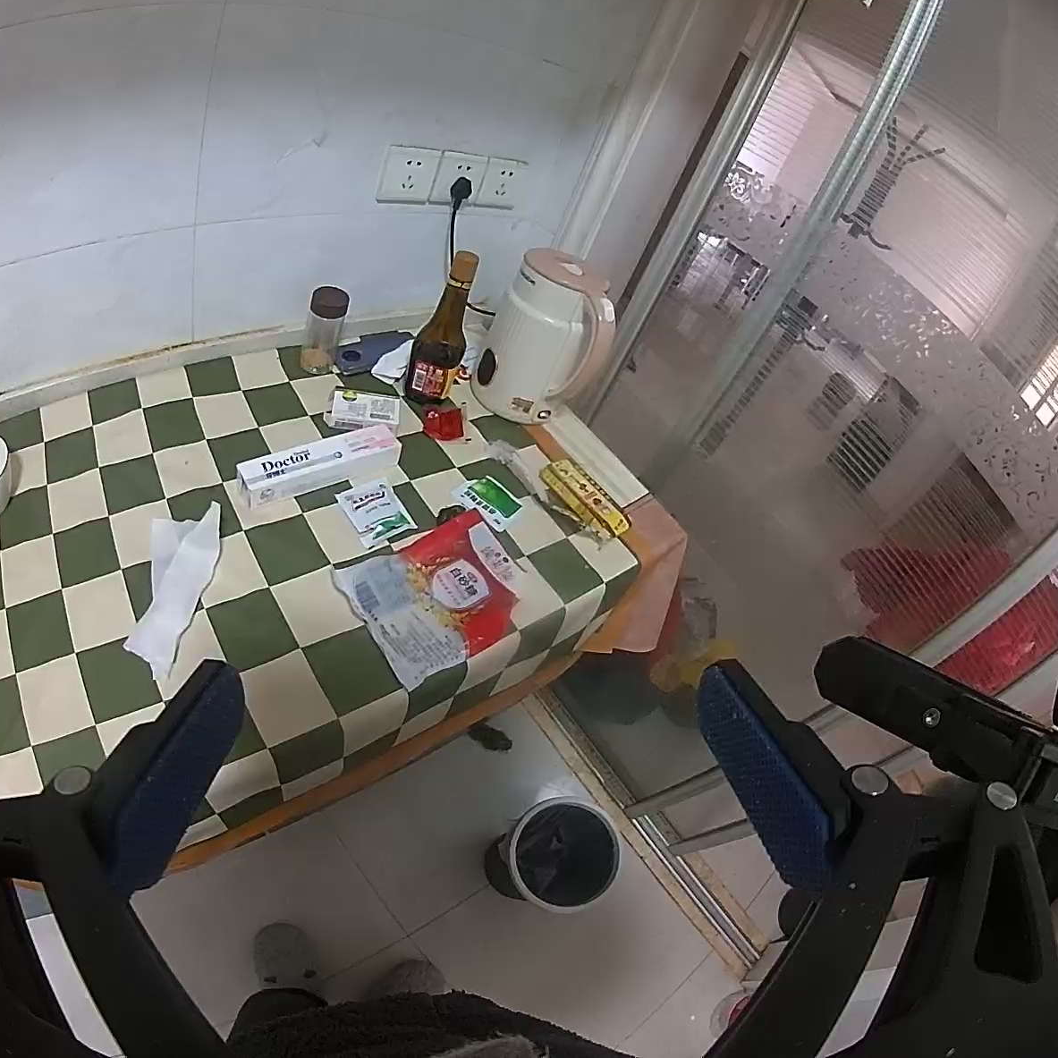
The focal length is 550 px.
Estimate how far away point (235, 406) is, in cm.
69.5
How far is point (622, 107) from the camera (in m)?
0.653
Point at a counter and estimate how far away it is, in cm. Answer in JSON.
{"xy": [43, 549], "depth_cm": 47.2}
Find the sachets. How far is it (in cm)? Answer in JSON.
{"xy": [376, 513], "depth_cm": 65.0}
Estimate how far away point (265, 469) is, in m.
0.605
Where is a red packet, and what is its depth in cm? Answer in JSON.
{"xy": [465, 589], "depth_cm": 60.8}
